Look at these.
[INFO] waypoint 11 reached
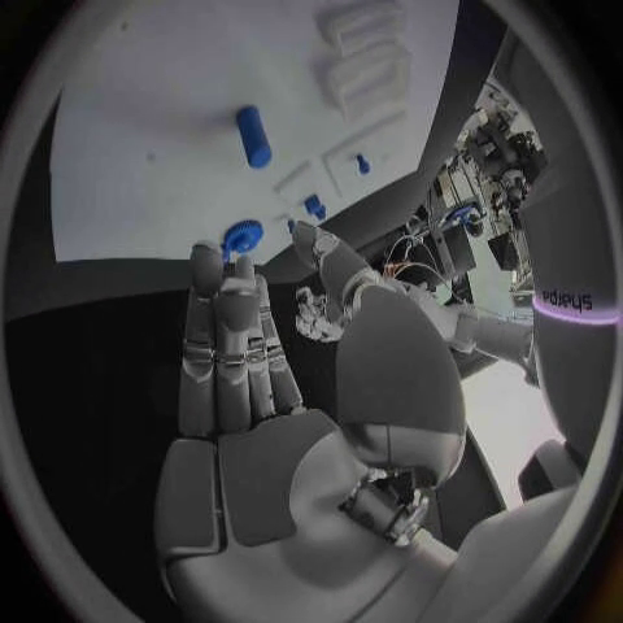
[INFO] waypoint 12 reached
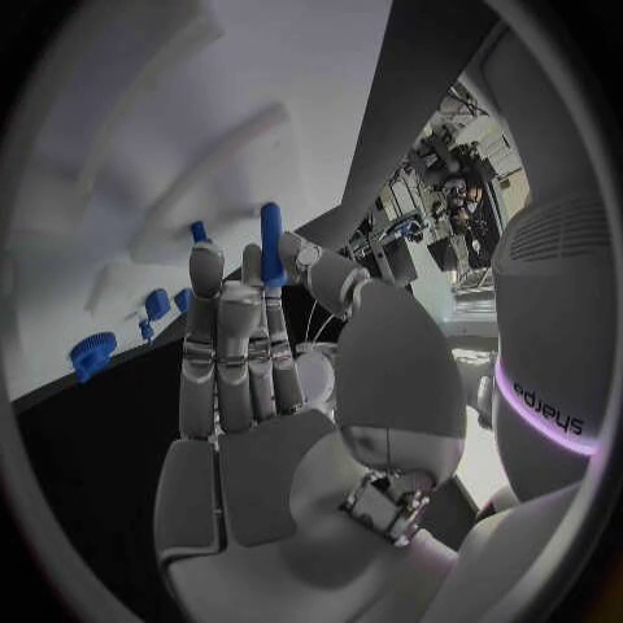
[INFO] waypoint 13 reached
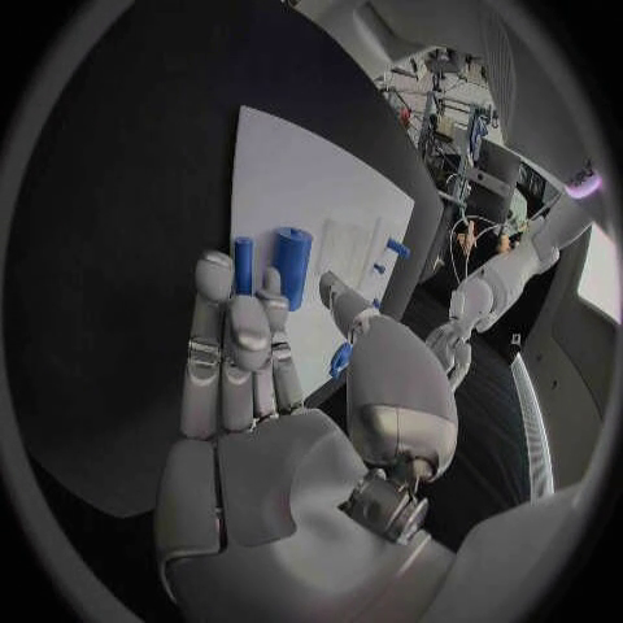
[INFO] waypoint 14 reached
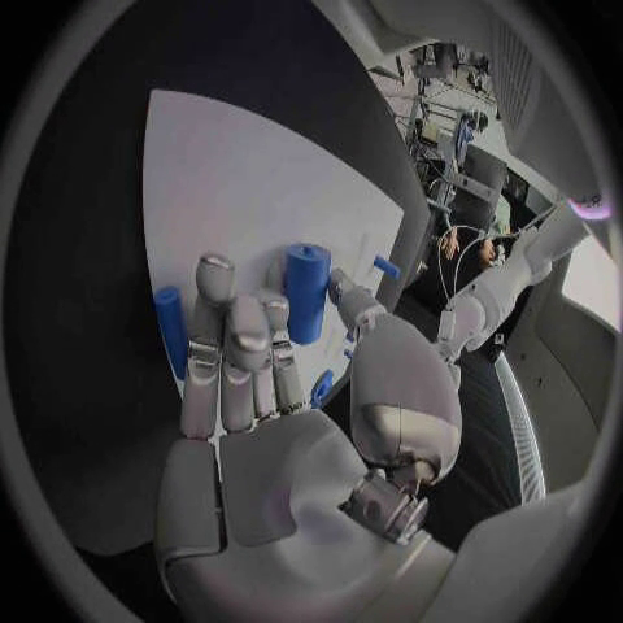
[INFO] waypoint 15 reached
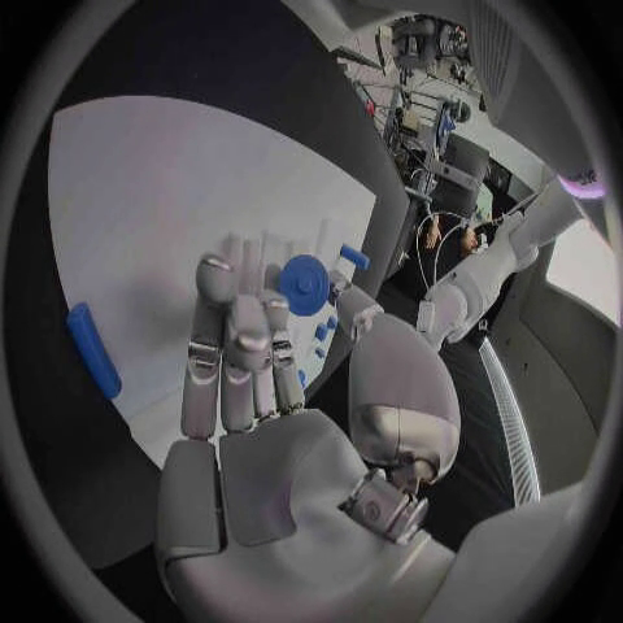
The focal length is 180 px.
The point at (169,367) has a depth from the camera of 11.3 cm.
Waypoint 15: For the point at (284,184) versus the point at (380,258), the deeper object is the point at (380,258).
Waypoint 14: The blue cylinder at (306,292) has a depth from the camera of 13.1 cm.
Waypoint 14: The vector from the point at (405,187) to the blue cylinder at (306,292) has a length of 29.2 cm.
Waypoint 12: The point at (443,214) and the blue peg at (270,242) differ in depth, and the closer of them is the blue peg at (270,242).
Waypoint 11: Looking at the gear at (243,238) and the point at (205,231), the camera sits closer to the point at (205,231).
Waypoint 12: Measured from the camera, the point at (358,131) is 9.6 cm away.
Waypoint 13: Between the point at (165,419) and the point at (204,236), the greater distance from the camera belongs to the point at (165,419).
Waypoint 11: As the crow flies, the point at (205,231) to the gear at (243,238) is 5.6 cm.
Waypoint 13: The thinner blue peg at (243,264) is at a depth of 12.8 cm.
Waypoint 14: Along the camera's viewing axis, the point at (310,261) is 11.9 cm out.
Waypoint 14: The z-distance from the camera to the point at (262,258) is 12.7 cm.
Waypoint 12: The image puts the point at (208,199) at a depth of 8.2 cm.
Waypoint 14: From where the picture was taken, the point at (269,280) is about 14.0 cm away.
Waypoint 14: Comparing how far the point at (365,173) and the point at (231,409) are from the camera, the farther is the point at (365,173).
